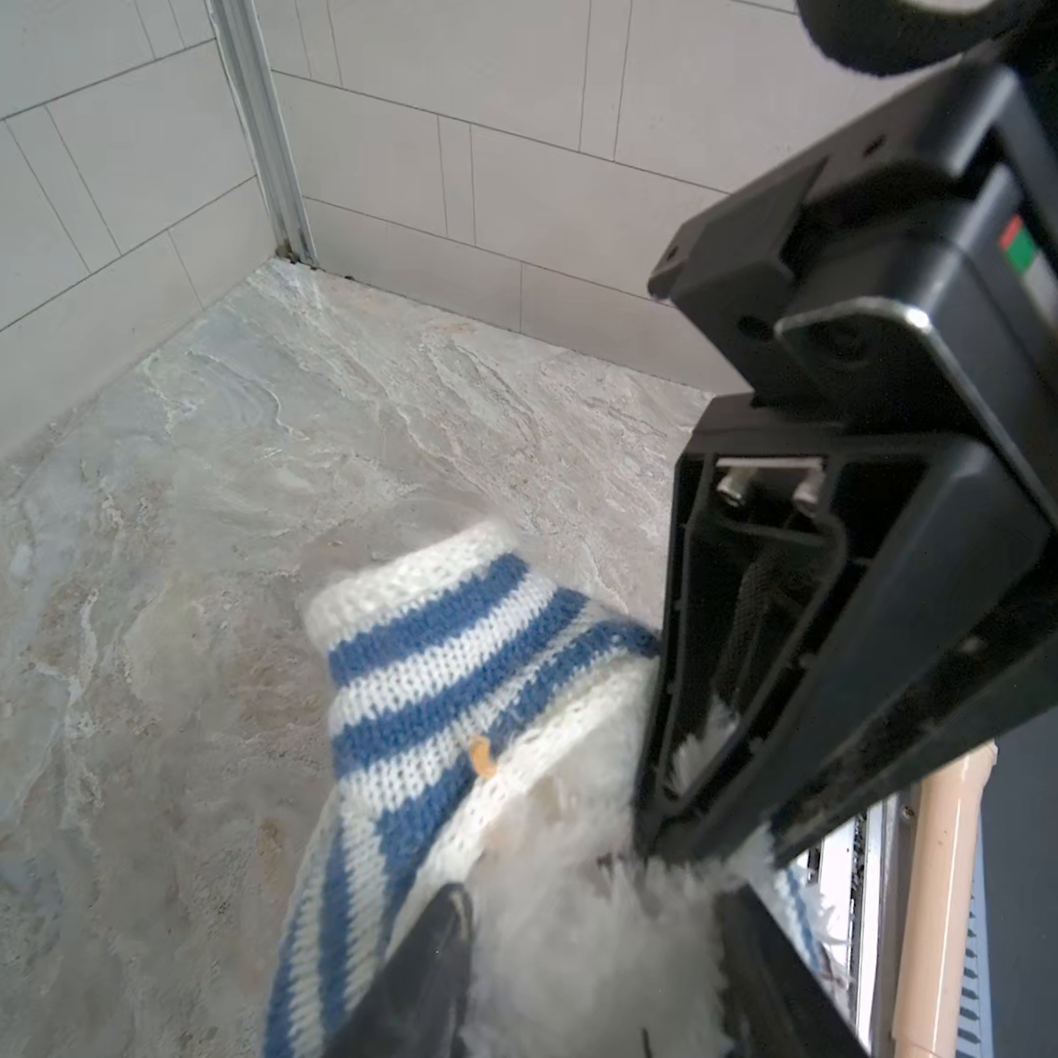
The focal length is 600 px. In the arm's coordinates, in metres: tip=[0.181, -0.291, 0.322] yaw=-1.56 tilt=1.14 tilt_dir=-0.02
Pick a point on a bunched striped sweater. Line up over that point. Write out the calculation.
Bunched striped sweater: pixel (430, 665)
Where the gripper would land: (585, 915)
Error right in the picture ~ -0.029 m
Error up in the picture ~ 0.035 m
Picture right, in the arm's axes = (cos(yaw), sin(yaw)) = (cos(-1.56), sin(-1.56)) = (0.011, -1.000)
Picture up, in the arm's axes = (-sin(yaw), cos(yaw)) = (1.000, 0.011)
Move = error right * picture right + error up * picture up = -0.029 * (0.011, -1.000) + 0.035 * (1.000, 0.011) = (0.035, 0.029) m
Goal = tip + move = (0.181, -0.291) + (0.035, 0.029) = (0.216, -0.262) m
Distance to move = sqrt(0.035**2 + 0.029**2) = 0.045 m
Lined up before moving (within 0.02 m)? 0.045 >= 0.02, so no
